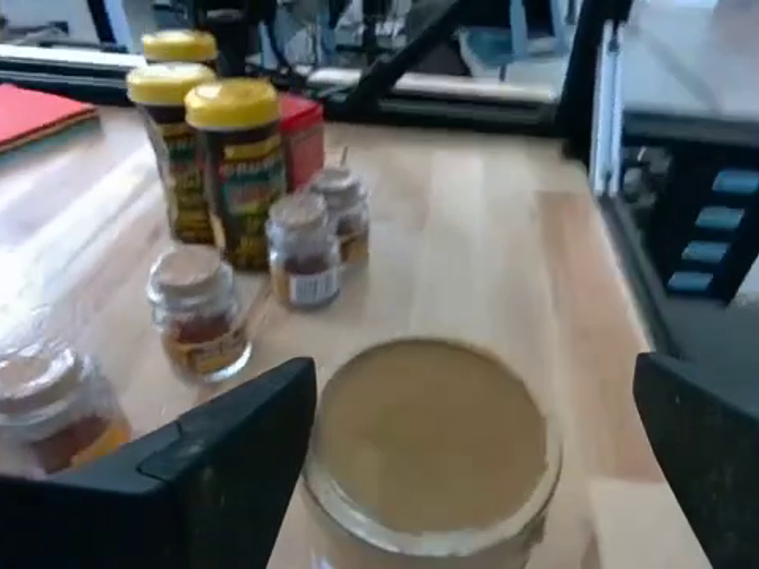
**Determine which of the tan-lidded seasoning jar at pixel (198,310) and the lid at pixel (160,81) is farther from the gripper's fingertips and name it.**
the lid

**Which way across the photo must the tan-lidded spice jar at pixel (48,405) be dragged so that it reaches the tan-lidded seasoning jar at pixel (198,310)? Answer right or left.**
right

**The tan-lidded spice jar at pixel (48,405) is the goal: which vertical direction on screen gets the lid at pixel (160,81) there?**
down

